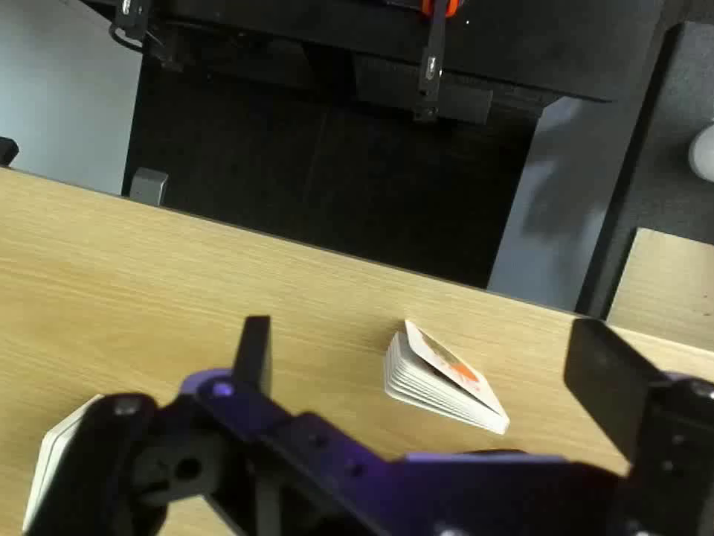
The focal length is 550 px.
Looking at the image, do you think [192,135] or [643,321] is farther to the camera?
[192,135]

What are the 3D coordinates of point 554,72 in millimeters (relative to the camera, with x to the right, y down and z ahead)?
(207, -206, 592)

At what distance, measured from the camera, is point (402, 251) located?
1361 millimetres

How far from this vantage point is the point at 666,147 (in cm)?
65.6

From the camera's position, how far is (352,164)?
1.337m

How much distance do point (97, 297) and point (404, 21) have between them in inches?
17.07

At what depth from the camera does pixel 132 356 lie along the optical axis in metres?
0.525

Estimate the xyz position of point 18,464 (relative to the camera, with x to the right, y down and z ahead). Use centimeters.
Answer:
(-35.3, 20.5, 54.6)

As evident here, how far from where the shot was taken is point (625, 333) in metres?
0.507

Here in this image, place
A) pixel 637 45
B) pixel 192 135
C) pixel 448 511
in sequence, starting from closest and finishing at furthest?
pixel 448 511, pixel 637 45, pixel 192 135

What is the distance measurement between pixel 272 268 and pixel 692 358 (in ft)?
1.262

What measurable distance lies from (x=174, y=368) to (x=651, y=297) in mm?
511

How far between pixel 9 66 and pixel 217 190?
564 millimetres

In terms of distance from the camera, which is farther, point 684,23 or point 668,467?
point 684,23

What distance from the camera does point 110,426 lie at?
0.098 m

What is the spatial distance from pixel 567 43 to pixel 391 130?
29.55 inches

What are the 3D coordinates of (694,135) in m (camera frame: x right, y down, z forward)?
(0.384, -0.152, 0.653)

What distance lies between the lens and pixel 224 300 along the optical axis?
1.686 ft

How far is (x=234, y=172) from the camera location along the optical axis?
1.361 m

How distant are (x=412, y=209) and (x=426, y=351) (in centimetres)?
92.0

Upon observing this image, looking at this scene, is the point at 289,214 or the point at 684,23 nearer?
the point at 684,23

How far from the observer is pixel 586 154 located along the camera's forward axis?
83.7cm

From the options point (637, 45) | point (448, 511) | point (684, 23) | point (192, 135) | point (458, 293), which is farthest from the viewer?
point (192, 135)
